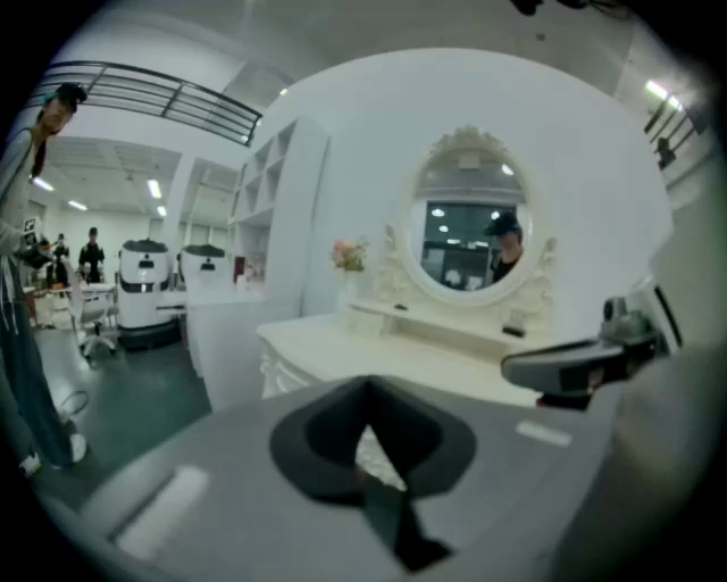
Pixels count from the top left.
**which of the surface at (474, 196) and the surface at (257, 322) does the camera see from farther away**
The surface at (257, 322)

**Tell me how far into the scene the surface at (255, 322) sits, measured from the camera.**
About 79.4 cm

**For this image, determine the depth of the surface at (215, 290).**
About 85.2 cm

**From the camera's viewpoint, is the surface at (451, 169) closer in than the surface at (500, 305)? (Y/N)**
N

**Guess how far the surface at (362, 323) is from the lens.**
About 52.4 cm

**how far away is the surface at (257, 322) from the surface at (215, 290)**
About 39.2 cm

